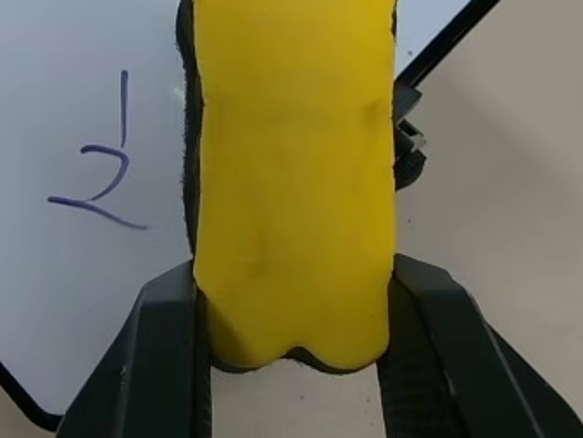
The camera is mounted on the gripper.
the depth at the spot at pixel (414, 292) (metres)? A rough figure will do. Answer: approximately 0.08m
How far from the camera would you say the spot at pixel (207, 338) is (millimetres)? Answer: approximately 85mm
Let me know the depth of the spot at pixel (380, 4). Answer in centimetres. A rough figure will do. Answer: approximately 9cm
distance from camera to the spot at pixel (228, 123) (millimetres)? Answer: approximately 87mm
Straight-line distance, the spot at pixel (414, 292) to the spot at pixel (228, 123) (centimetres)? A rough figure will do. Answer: approximately 3cm
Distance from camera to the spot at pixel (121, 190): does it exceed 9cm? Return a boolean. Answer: true
